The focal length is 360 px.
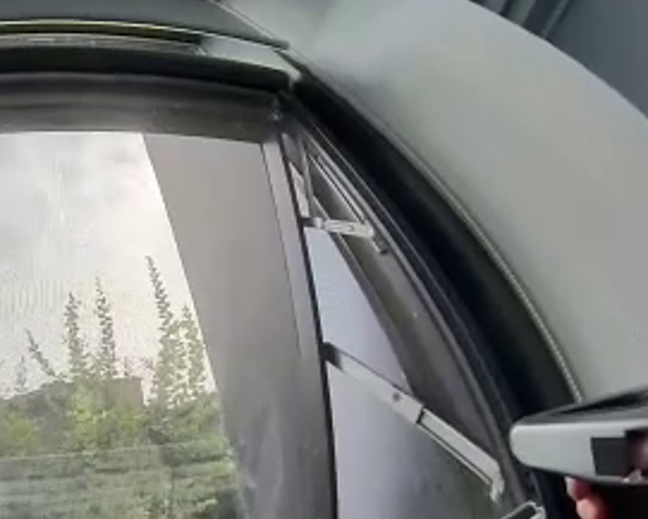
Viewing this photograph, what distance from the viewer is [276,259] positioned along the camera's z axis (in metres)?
0.662

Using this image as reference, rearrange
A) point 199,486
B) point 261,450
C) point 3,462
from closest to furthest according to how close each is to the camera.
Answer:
point 3,462, point 199,486, point 261,450

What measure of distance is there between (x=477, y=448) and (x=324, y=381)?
0.253m

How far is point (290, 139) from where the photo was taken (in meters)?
0.685

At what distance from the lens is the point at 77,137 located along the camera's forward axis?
0.510 metres

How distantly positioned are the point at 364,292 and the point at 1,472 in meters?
0.579

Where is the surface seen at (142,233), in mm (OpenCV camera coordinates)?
(-271, -52, 522)

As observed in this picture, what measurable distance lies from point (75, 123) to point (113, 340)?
37.4 cm

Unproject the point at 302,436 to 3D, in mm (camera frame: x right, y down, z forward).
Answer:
(-19, 285, 566)

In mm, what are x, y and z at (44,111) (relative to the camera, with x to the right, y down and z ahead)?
(-403, -269, 460)

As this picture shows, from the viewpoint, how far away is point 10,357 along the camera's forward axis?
1.102 feet

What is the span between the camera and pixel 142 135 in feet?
1.917

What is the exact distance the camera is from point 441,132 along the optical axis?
0.524 metres

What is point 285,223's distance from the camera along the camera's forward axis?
0.659 m

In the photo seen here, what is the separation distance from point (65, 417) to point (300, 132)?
58.9 centimetres

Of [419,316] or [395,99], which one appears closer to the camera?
[419,316]

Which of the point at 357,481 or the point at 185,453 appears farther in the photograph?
the point at 357,481

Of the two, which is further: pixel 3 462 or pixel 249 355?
pixel 249 355

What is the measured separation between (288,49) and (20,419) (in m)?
0.842

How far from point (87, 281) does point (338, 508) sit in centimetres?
53.0

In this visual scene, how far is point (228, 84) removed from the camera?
625mm

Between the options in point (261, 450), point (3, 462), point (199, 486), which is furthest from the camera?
point (261, 450)

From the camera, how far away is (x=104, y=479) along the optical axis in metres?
0.362
